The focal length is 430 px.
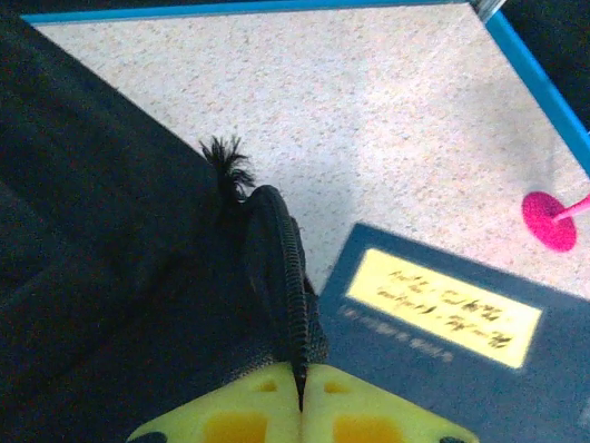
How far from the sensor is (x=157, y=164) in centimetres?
26.5

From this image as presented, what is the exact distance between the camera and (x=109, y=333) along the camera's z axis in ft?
0.77

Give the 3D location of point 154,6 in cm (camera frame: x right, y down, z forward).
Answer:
(-14.1, -21.5, 43.5)

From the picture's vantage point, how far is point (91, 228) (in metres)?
0.24

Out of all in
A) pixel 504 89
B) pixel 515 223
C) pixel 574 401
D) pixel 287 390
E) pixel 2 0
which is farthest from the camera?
pixel 504 89

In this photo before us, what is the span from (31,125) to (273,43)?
0.27 m

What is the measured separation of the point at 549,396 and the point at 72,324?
0.774 feet

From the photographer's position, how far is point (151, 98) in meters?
0.38

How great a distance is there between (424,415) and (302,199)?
0.32m

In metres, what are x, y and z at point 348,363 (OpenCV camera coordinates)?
(0.028, 0.072, 0.219)

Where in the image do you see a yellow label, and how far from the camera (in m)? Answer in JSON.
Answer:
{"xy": [443, 305], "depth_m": 0.222}

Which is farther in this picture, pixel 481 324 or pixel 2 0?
pixel 2 0

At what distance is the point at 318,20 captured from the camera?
0.49 metres

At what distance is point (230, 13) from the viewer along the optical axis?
45.5 centimetres

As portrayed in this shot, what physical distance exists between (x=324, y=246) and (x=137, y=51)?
243 mm

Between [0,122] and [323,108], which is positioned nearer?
[0,122]

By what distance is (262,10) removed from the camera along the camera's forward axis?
0.48 meters

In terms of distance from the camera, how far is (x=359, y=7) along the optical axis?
53.5 cm
